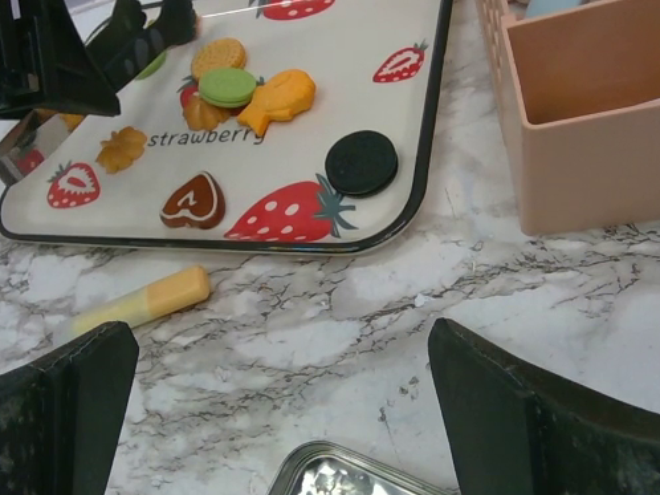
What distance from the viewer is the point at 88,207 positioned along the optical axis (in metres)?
0.404

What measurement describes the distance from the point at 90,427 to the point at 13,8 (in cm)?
29.3

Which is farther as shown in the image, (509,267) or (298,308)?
(298,308)

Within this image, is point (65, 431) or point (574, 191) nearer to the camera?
point (65, 431)

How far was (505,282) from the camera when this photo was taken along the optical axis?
279mm

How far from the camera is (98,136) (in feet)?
1.458

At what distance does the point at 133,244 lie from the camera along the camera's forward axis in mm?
351

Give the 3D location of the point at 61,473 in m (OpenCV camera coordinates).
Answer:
(-0.054, 0.046, 0.100)

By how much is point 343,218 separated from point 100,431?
0.224 meters

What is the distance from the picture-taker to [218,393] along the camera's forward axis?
295mm

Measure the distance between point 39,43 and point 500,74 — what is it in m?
0.263

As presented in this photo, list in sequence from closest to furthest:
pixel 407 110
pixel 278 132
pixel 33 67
pixel 33 67 < pixel 407 110 < pixel 278 132

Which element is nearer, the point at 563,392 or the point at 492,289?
the point at 563,392

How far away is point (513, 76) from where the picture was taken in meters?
0.228

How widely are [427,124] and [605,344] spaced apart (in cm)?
15.8

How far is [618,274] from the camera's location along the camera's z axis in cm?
26.4

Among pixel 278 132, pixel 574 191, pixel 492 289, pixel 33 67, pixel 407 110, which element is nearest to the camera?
pixel 574 191

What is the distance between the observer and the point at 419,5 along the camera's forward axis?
1.304 ft

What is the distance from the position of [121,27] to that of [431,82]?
258 millimetres

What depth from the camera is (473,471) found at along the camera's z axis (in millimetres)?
113

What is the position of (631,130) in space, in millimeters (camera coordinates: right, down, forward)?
(121, -47, 217)

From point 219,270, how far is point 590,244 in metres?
0.217

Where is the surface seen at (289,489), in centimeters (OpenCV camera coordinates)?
(-2.0, 12.1, 25.4)
